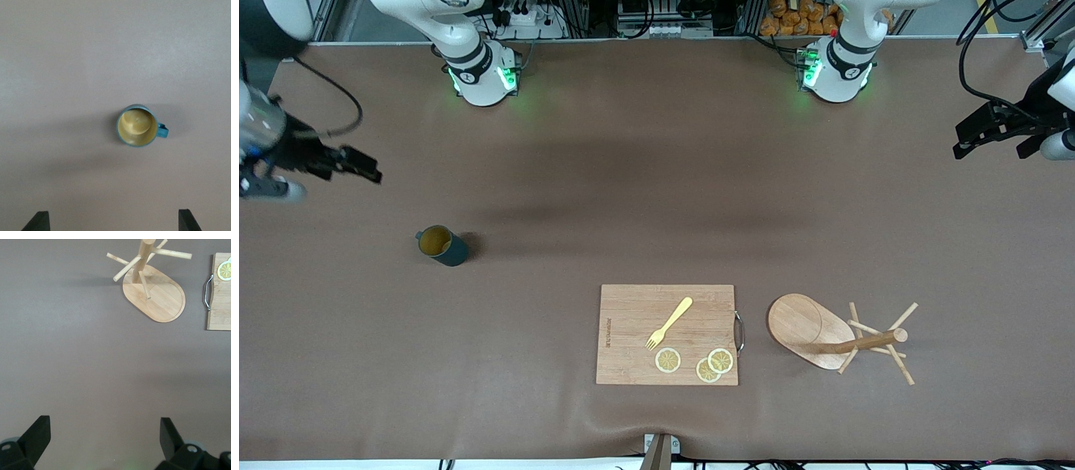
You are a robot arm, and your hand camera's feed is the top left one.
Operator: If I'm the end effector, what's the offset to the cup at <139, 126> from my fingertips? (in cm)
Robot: Right by 3.7cm / up by 3.5cm / forward by 37.2cm.
